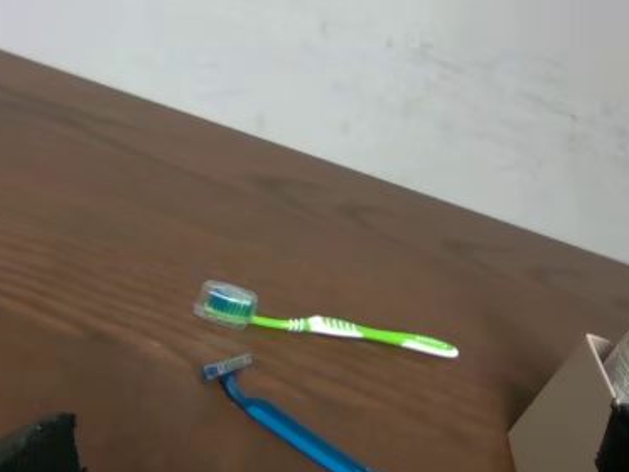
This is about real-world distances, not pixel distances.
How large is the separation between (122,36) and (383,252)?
0.345 meters

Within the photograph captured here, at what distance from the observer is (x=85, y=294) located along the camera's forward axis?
0.336 metres

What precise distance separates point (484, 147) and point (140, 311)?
414 mm

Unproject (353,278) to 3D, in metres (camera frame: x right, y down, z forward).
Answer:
(0.031, 0.035, 0.439)

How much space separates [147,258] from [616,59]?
48.6cm

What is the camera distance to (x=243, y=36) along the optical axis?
0.555 metres

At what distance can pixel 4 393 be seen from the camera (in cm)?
26.4

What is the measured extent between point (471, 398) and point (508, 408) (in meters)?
0.028

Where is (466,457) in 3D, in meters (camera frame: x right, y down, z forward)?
(0.090, 0.132, 0.320)

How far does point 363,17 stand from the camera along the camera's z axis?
538 millimetres

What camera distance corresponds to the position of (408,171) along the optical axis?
61.4 centimetres

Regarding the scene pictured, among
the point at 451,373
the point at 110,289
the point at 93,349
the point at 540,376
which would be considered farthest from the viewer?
the point at 540,376

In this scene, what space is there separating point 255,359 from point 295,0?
36.5cm

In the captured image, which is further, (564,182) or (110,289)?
(564,182)

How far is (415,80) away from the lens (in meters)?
0.564

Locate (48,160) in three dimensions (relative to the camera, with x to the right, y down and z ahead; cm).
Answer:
(-21.1, -5.9, 43.9)

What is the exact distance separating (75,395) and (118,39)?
411 millimetres

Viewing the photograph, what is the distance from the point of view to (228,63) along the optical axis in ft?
1.869

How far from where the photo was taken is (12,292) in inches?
12.56

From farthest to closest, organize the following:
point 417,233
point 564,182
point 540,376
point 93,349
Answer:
point 564,182 > point 417,233 > point 540,376 > point 93,349

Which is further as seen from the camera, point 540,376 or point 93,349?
point 540,376

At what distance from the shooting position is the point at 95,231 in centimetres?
38.7

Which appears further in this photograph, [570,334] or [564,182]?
[564,182]
